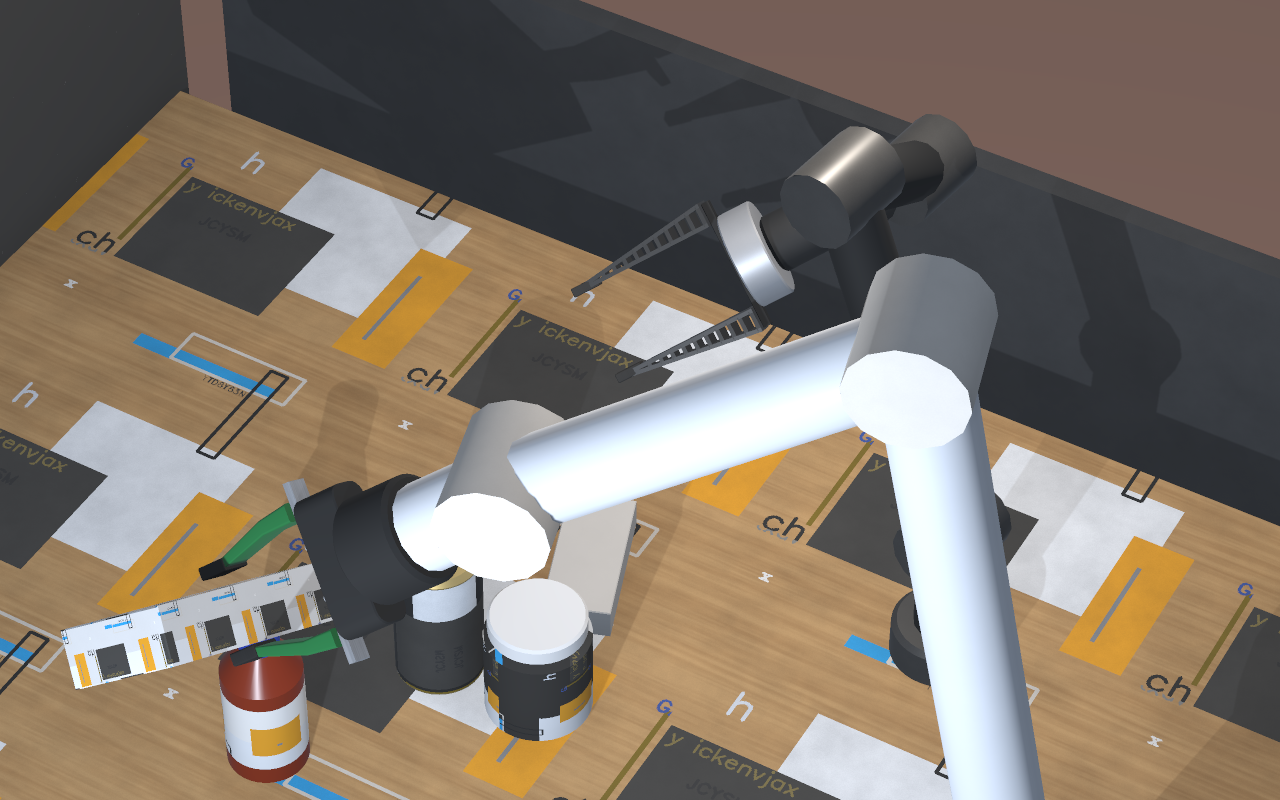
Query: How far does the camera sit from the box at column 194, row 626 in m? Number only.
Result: 2.41
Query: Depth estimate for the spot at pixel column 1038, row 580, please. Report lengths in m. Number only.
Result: 2.89
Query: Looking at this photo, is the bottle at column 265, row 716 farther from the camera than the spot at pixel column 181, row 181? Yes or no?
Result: no
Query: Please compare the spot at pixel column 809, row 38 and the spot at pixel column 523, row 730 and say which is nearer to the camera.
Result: spot at pixel column 523, row 730
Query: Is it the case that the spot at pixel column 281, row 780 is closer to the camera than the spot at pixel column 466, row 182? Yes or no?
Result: yes
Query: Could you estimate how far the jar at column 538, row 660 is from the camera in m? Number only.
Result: 2.71
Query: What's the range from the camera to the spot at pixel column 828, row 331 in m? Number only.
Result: 2.19
